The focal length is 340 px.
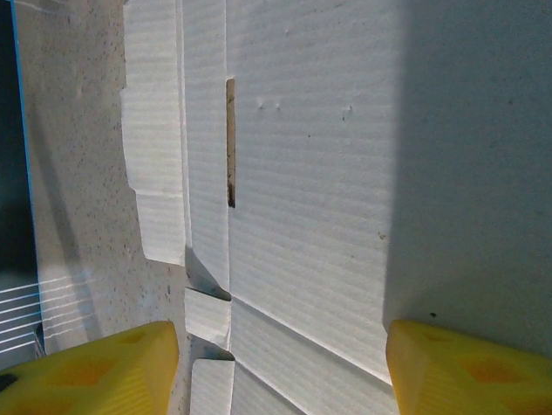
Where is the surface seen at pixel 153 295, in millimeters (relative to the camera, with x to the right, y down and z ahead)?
(-78, 56, 214)

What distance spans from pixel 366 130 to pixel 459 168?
2.7cm

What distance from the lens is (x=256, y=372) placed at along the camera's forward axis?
0.145 m

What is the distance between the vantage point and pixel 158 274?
0.205 metres

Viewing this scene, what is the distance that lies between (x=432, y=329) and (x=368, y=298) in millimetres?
23

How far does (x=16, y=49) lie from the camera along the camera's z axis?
18.78 inches

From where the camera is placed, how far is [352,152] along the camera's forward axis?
0.330 ft

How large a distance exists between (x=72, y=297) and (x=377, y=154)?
1.267ft

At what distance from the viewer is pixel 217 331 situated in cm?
16.4

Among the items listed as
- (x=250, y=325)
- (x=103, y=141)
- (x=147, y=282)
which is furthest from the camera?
(x=103, y=141)

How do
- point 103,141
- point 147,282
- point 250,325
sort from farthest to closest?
1. point 103,141
2. point 147,282
3. point 250,325

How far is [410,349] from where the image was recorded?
78mm

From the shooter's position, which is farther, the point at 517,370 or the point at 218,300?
the point at 218,300

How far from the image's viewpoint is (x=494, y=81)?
73 millimetres

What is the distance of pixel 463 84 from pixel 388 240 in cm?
4.3

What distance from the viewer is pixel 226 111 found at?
0.141m

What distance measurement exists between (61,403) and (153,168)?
15.1 centimetres

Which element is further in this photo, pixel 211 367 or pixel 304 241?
pixel 211 367

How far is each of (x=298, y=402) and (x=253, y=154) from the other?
3.79 inches

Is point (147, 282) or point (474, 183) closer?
point (474, 183)

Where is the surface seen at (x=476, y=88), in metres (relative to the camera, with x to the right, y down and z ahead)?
(0.045, -0.027, 0.076)

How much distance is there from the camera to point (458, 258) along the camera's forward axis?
0.270ft

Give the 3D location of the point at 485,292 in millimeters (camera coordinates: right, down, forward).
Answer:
(49, 20, 79)
